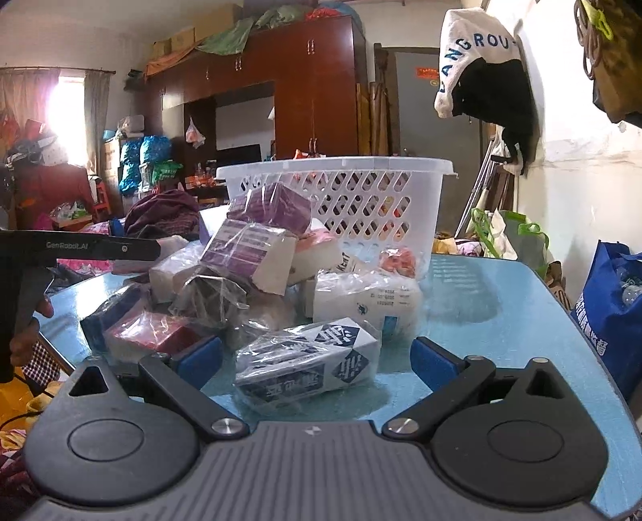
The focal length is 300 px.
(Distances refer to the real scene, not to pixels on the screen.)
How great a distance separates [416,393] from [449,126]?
2802mm

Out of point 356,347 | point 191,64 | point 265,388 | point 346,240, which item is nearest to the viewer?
point 265,388

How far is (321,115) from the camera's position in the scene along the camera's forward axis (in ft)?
7.797

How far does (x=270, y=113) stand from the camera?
113.32 inches

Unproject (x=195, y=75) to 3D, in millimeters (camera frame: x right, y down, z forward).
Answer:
(-1370, -2151, 2634)

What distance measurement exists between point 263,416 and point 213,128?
3.812m

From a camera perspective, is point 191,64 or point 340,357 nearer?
point 340,357

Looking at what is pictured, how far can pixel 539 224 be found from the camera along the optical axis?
100.9 centimetres

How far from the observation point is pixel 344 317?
7.24 inches

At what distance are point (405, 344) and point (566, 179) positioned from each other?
1031 millimetres

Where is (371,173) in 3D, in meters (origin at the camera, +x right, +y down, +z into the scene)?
(0.053, -0.094, 0.285)

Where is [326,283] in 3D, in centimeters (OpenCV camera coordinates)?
(0.6, 1.0, 19.3)

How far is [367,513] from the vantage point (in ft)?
0.117

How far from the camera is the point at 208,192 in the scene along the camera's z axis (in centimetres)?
299.8

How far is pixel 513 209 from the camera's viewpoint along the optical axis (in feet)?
4.463

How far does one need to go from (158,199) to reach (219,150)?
212.0 centimetres

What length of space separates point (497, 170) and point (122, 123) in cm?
395.8

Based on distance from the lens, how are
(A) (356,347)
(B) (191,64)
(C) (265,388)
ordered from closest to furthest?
(C) (265,388)
(A) (356,347)
(B) (191,64)

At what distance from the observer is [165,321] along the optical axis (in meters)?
0.181

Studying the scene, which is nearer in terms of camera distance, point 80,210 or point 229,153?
point 80,210

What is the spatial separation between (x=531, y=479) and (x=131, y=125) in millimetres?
4105

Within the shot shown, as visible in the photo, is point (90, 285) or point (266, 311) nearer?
point (266, 311)

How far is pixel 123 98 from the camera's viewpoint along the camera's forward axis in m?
2.899
